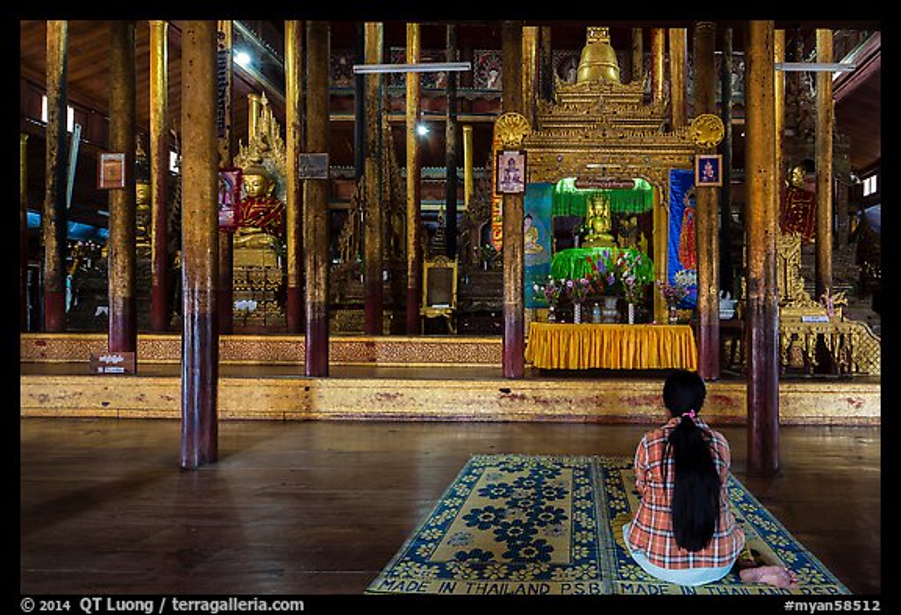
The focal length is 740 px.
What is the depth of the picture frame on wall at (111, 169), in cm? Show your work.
Opposite edges: (111, 152), (111, 189)
Real size: about 36.5 cm
Size in pixels = 189 - 152 = 37 px
Depth = focal length * real size / size in pixels = 740 * 36.5 / 37 = 730.0 cm
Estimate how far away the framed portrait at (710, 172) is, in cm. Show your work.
Opposite edges: (708, 154), (708, 187)
Real size: about 32.9 cm
Size in pixels = 187 - 154 = 33 px
Depth = focal length * real size / size in pixels = 740 * 32.9 / 33 = 737.8 cm
